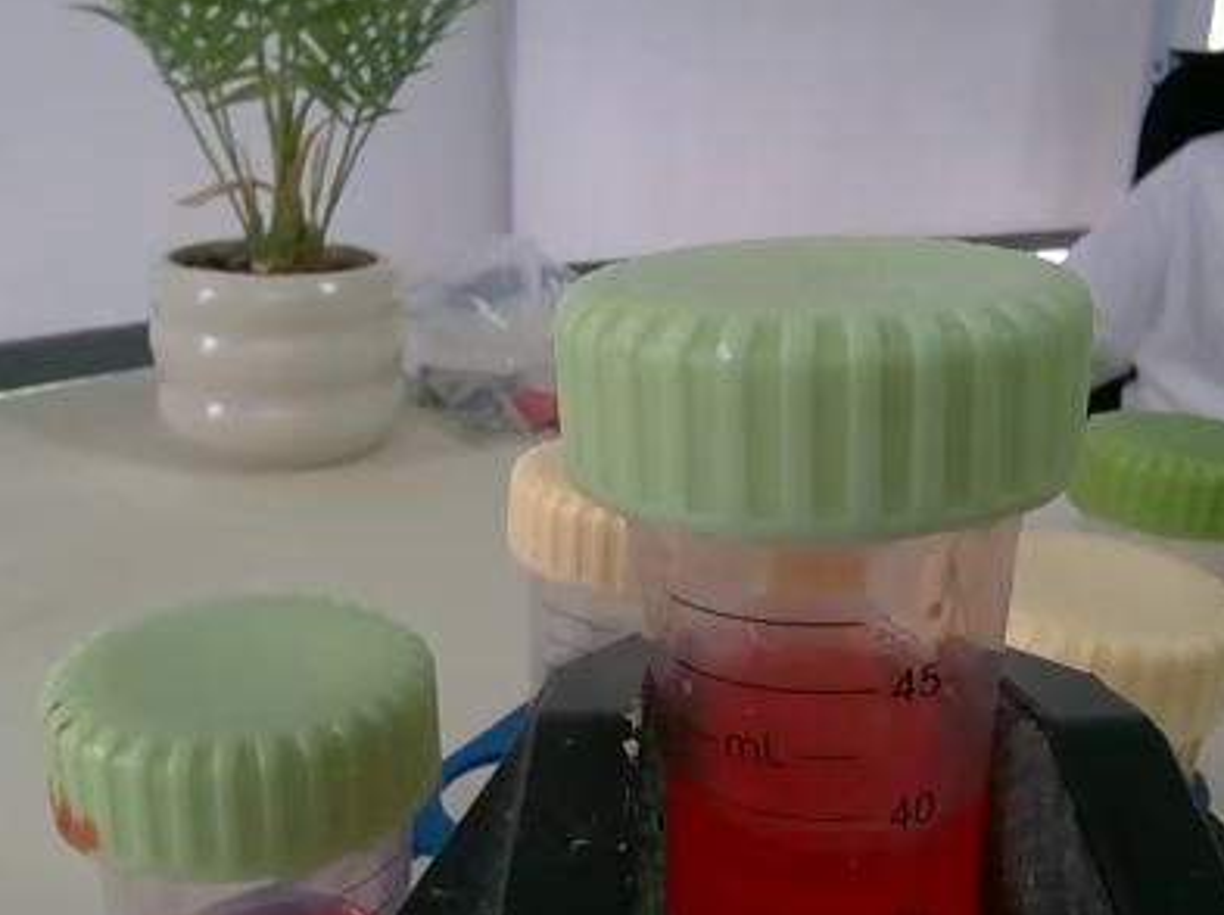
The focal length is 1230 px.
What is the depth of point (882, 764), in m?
0.080
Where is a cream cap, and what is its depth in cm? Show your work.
Pixel: (571, 543)
Edge pixels: (514, 470), (616, 596)
Apparent span = sqrt((616 - 514)^2 + (596 - 470)^2) = 162 px
Real span: about 2.2 cm
Depth = focal length * real span / apparent span = 1230 * 2.2 / 162 = 16.7 cm
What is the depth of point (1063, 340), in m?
0.073
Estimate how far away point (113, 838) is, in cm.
10.6
